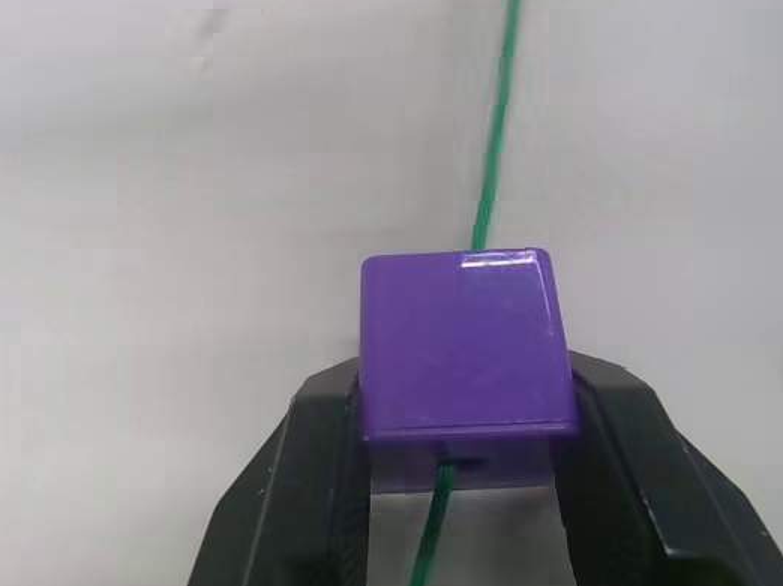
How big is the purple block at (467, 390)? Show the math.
True span ≈ 3.6 cm
Edges: (462, 251), (472, 486)
Span in pixels = √((472 − 462)² + (486 − 251)²) = 235 px
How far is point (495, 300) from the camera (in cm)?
8.3
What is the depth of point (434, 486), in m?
0.09
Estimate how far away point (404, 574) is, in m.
0.09
